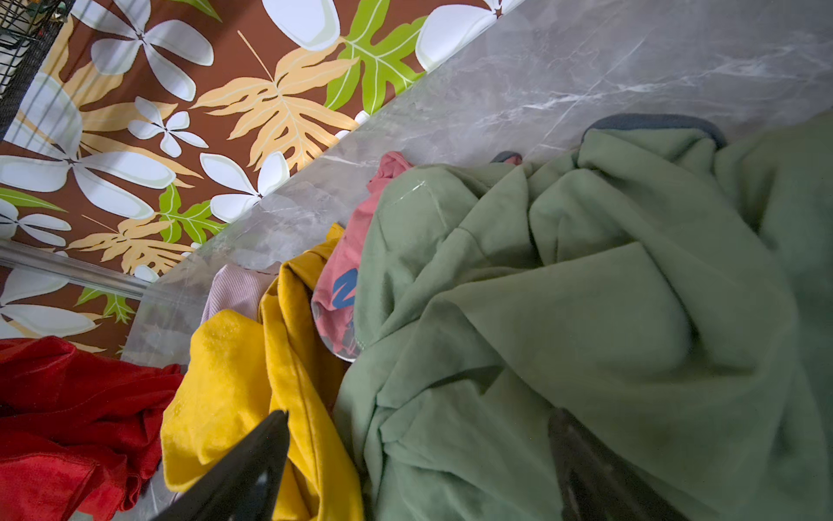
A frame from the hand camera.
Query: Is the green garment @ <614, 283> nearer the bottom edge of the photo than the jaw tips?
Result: No
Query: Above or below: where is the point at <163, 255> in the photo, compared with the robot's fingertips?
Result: Above
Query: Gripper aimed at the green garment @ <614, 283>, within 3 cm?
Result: No
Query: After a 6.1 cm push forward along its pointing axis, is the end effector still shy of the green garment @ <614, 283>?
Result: No
